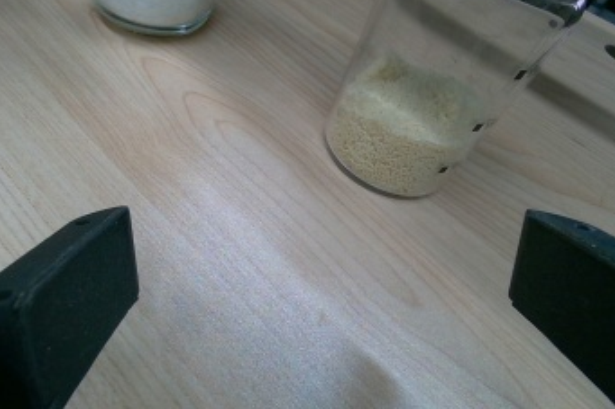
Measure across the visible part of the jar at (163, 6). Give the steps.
Actual span: about 5.3 cm
Endpoints: (98, 6), (211, 6)
Span in the image = 211 - 98 = 113 px
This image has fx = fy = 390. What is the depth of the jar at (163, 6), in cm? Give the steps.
Distance from the camera = focal length * actual span / span in the image = 390 * 5.3 / 113 = 18.3 cm
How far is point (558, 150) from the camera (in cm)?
21.8
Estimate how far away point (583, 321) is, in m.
0.065
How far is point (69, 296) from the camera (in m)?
0.063
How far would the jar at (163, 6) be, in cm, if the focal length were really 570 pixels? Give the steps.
Distance from the camera = focal length * actual span / span in the image = 570 * 5.3 / 113 = 26.7 cm
